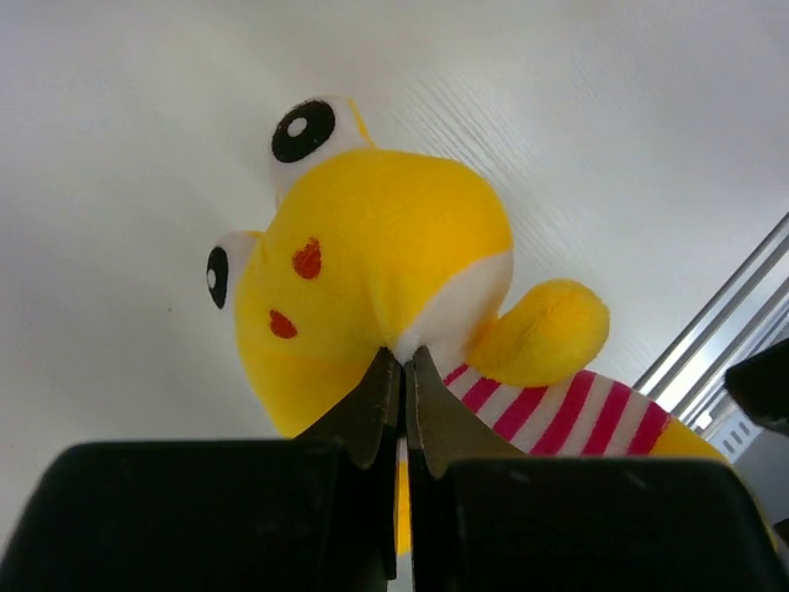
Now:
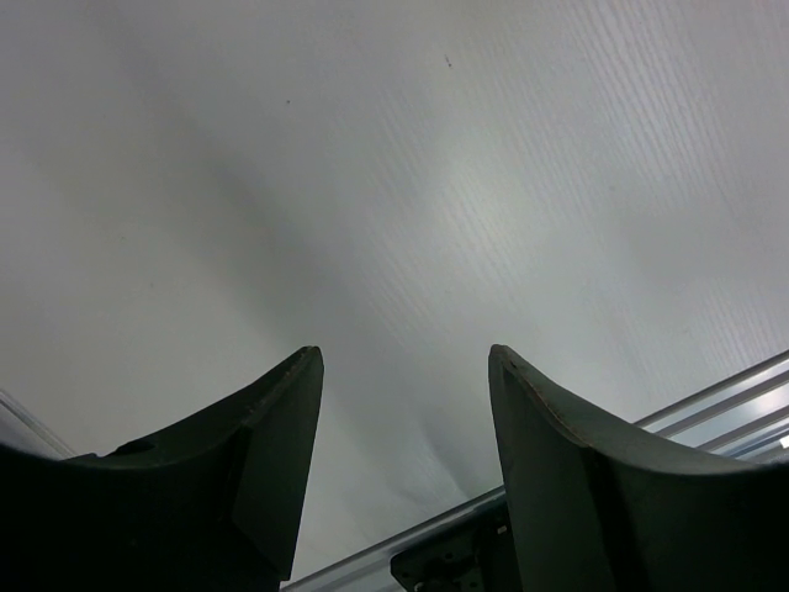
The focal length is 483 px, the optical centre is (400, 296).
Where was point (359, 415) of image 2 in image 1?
hidden
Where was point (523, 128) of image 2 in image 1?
hidden
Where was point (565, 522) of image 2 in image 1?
on the gripper
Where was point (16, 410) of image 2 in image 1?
out of view
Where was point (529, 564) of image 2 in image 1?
on the gripper
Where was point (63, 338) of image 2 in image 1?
out of view
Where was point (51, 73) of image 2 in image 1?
out of view
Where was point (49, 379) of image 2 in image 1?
out of view
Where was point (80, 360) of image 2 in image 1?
out of view
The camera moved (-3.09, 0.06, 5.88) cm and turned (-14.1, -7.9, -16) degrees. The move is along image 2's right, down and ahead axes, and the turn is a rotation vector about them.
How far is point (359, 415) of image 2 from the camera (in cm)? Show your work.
Match in image 1: hidden, so can't triangulate
Depth by eye ≈ 33.5 cm
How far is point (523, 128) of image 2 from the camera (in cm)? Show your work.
Match in image 1: hidden, so can't triangulate
Depth by eye ≈ 26.1 cm
